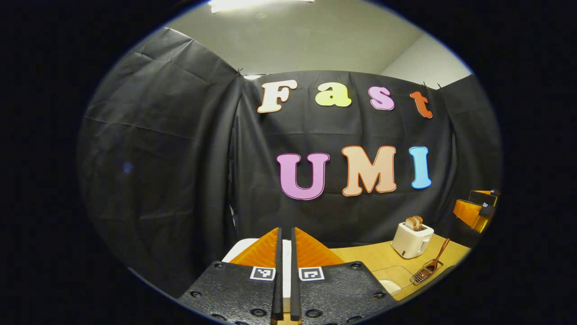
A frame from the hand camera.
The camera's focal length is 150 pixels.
Checking: how far is the point at (323,226) from the point at (235,199)? Measure in mm. Leave out the unit.

593

Checking: how far is the point at (324,78) from the point at (299,208)? Measure in mm. Leave out the unit.

1053

Checking: how far is the point at (232,135) from the point at (261,158)? Measure in mm. Leave out the unit.

298

Depth reading at the point at (232,135)? Measure in mm. Leave out the unit.

943

